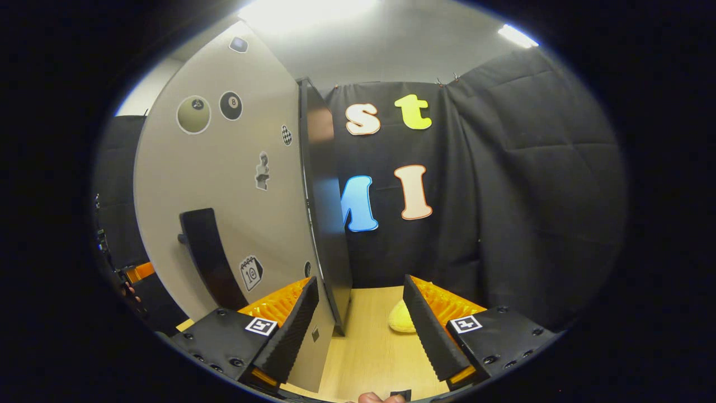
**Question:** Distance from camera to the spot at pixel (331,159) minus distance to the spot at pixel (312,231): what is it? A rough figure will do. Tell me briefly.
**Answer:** My estimate is 186 millimeters.

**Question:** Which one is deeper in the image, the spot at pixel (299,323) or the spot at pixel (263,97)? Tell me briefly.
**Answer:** The spot at pixel (263,97) lies farther out.

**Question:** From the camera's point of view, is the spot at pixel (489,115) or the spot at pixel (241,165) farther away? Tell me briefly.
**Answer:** My answer is the spot at pixel (489,115).

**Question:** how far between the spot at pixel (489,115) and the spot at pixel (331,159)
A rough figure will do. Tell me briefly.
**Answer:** About 763 millimeters apart.

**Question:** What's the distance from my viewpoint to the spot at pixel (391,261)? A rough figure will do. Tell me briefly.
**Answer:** About 887 millimeters from the camera.

